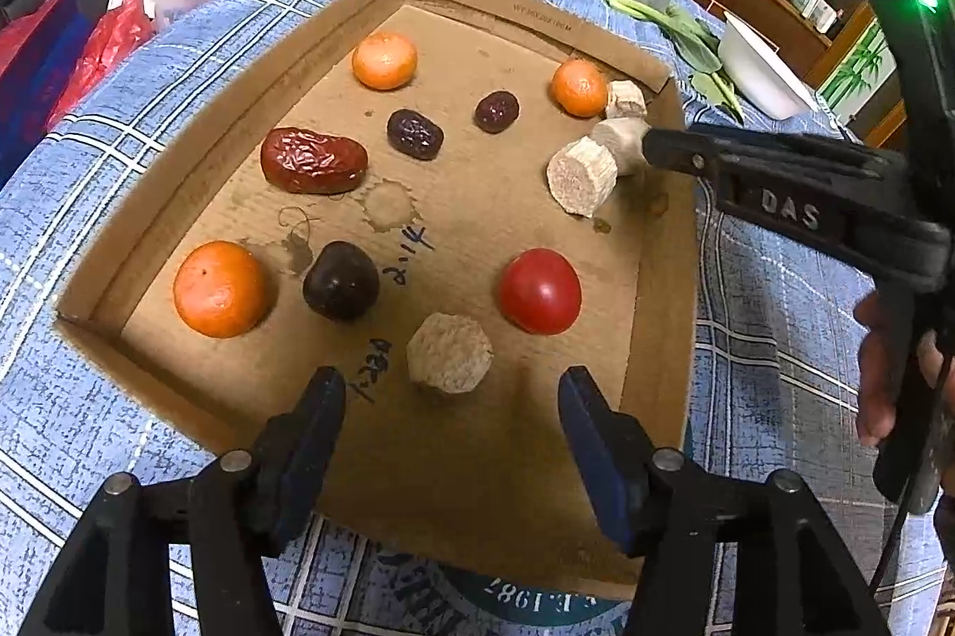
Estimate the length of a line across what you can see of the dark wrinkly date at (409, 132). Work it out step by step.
Real size ≈ 2.6 cm
Opposite edges: (388, 121), (439, 147)
Apparent size = √((439 - 388)² + (147 - 121)²) = 57 px
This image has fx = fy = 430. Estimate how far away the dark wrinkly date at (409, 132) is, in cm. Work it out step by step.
Distance = focal length · real size / apparent size = 430 · 2.6 / 57 = 19.6 cm
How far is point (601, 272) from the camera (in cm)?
19.3
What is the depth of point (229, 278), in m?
0.125
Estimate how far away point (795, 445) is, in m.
0.173
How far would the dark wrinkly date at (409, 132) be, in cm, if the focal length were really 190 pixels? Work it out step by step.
Distance = focal length · real size / apparent size = 190 · 2.6 / 57 = 8.7 cm
